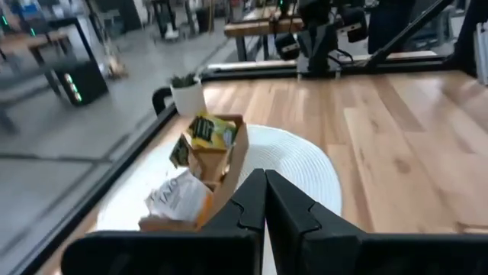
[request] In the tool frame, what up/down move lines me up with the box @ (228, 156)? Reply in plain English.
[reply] Move the gripper 9.6 centimetres down.
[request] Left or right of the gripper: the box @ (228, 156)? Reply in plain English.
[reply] Pretty sure it's left.
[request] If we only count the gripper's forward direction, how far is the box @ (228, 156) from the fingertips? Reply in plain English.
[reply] About 25.0 centimetres along the axis.
